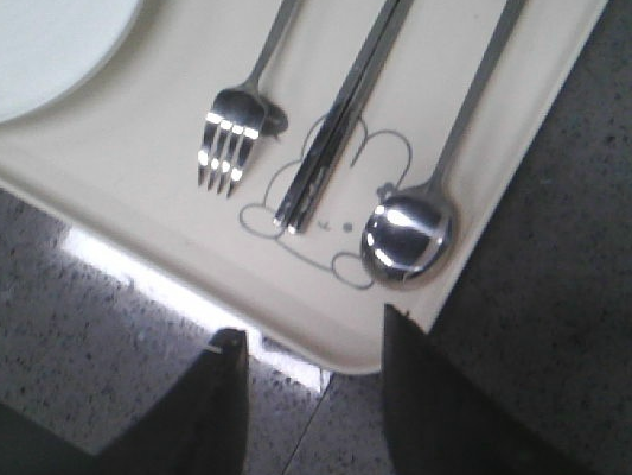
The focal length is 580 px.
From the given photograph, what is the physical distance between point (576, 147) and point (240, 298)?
0.162m

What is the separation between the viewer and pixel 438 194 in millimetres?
248

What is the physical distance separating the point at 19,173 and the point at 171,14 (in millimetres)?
103

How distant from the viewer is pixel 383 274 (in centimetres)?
25.5

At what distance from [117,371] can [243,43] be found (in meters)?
0.161

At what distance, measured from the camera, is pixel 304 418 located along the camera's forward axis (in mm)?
260

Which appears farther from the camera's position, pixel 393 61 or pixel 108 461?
pixel 393 61

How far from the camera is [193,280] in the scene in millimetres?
263

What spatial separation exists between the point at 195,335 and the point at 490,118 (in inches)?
6.45

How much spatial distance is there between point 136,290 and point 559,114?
20.5 cm

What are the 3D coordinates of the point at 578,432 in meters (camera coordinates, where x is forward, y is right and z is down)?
(0.251, 0.109, 0.081)

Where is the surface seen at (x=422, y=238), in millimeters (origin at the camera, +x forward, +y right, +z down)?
(248, 45, 0)

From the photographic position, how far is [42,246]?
0.273 metres

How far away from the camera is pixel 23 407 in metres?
0.270

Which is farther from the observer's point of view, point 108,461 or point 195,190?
point 195,190

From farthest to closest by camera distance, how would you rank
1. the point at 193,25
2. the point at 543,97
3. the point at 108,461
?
1. the point at 193,25
2. the point at 543,97
3. the point at 108,461

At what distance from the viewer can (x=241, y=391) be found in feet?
0.342

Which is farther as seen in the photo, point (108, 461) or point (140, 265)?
point (140, 265)

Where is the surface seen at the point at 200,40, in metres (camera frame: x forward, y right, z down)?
(0.271, -0.054, -0.092)

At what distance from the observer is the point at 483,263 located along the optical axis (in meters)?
0.258

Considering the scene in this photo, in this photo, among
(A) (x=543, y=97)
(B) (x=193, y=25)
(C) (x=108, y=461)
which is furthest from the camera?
(B) (x=193, y=25)

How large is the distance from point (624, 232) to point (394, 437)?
0.191 metres

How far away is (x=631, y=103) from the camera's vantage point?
25.7 cm
